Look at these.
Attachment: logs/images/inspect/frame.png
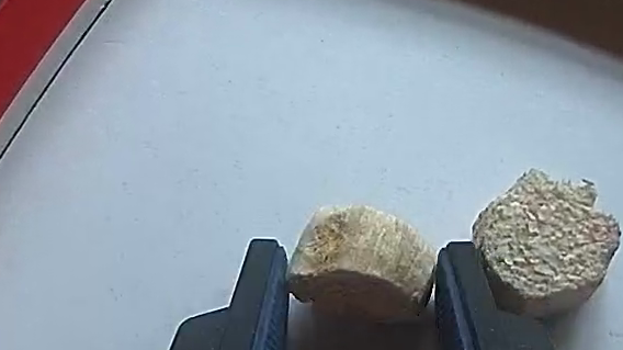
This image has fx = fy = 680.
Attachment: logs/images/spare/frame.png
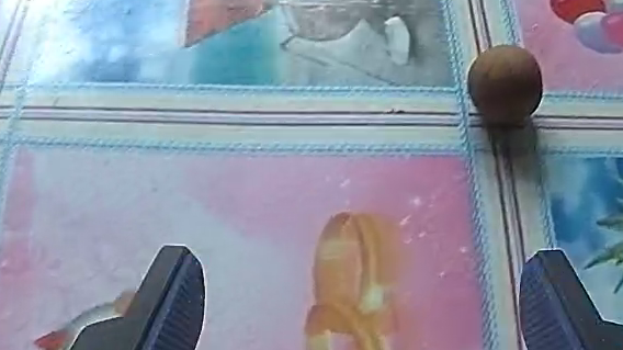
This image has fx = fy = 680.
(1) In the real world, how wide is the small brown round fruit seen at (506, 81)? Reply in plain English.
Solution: I'd say 21 millimetres.
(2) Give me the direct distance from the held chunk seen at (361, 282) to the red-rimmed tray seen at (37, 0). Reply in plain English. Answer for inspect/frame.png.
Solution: Approximately 98 millimetres.
